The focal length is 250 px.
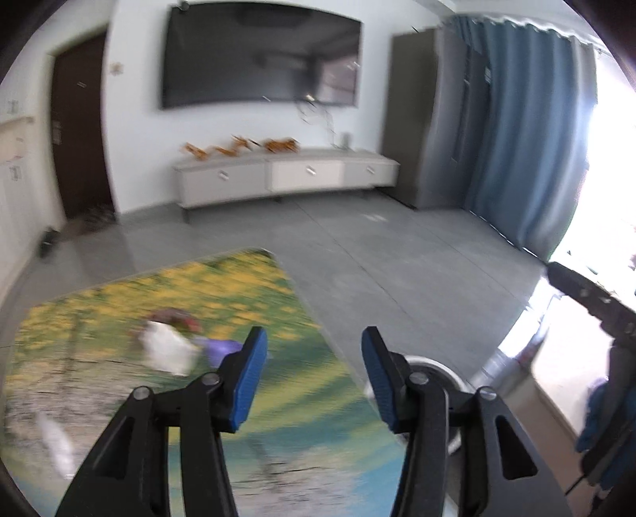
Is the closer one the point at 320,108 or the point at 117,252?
the point at 117,252

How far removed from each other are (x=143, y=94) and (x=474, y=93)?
2.696 m

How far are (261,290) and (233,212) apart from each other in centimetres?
148.1

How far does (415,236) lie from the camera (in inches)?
63.11

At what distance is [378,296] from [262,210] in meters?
1.081

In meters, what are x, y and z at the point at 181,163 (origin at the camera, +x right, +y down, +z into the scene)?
(-0.899, -0.706, 1.365)

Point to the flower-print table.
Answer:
(99,302)

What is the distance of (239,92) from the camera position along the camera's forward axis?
134.1 centimetres

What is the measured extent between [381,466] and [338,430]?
0.060m

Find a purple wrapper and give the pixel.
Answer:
(221, 350)

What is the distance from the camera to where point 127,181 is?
135.7 cm

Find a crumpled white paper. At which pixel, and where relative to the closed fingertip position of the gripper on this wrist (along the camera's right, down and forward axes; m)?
[167, 350], offset (-0.176, 0.064, 0.112)

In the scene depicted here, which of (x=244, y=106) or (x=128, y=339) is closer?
(x=128, y=339)

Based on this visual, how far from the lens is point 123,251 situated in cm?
120.0

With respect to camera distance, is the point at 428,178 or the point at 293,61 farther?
the point at 428,178

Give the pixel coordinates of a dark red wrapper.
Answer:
[175, 317]

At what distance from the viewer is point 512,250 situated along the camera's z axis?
1.631m

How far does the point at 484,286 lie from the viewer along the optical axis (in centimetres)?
118.7

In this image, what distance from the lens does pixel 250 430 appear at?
0.196 m

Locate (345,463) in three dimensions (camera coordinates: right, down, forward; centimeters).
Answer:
(2.9, 18.2, 17.3)

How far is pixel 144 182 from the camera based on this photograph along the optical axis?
4.696 ft
